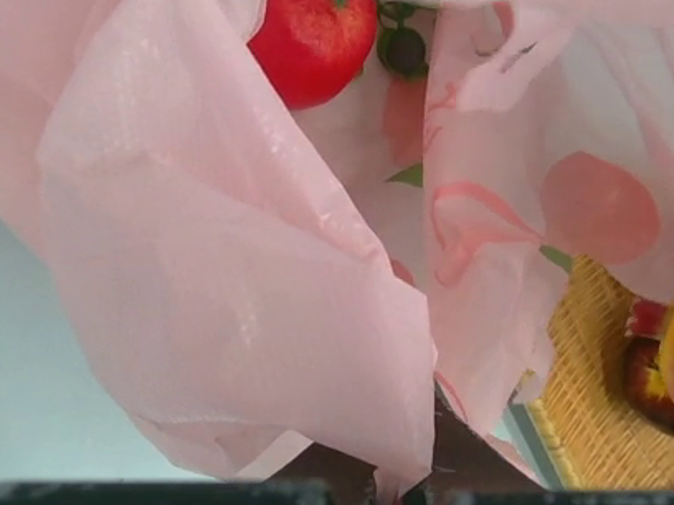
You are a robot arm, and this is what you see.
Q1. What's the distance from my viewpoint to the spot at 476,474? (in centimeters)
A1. Approx. 7.9 centimeters.

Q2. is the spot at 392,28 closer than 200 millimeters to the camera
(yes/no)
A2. No.

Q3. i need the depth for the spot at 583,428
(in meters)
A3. Approx. 0.360 meters.

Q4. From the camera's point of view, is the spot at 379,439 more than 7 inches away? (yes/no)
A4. No.

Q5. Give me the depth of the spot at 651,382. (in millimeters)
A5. Approx. 350 millimeters.

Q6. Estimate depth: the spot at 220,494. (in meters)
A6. Approx. 0.034 meters.

